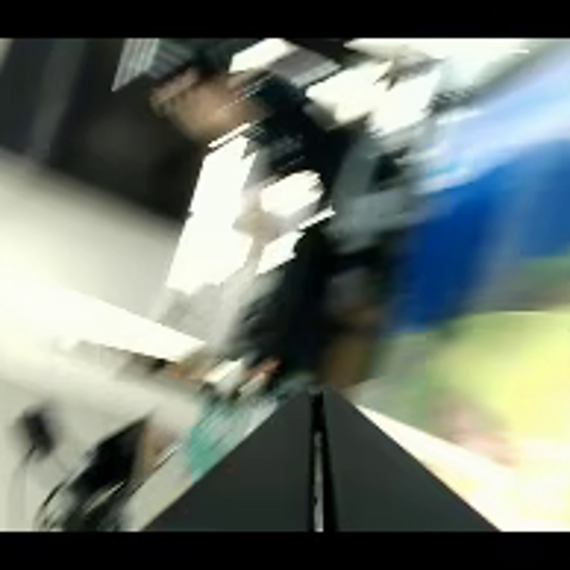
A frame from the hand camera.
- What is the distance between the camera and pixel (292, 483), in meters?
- I'd say 0.11 m.
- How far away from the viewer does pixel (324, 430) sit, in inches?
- 5 in from the camera.
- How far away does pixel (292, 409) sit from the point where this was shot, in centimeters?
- 15 cm.
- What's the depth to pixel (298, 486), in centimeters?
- Around 11 cm.
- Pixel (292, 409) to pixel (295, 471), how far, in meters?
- It comes to 0.03 m.
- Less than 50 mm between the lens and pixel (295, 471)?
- no
